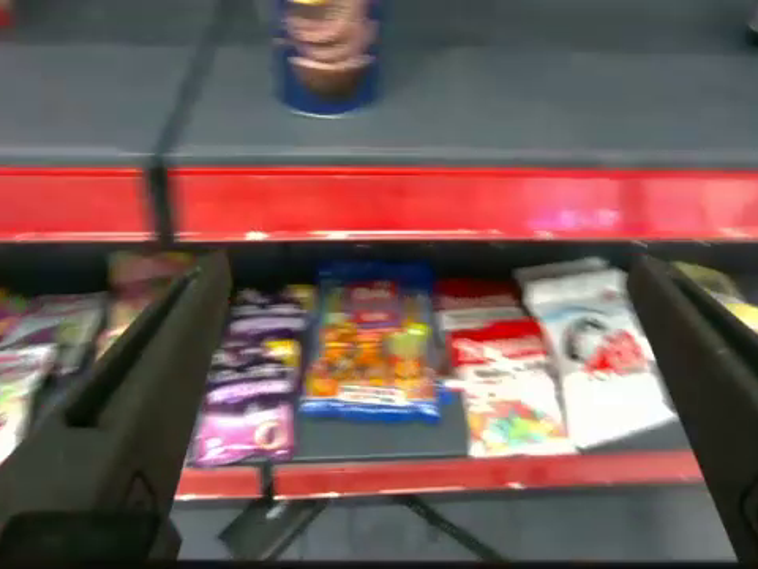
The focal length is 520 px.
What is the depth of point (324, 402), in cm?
60.4
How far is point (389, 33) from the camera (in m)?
0.387
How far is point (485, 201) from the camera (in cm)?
28.3
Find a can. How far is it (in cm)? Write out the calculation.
Location: (329, 29)
Edge pixels: (277, 58), (378, 58)
Apparent size = 378 - 277 = 101 px
Actual size: about 5.7 cm
Depth = focal length * actual size / apparent size = 520 * 5.7 / 101 = 29.3 cm
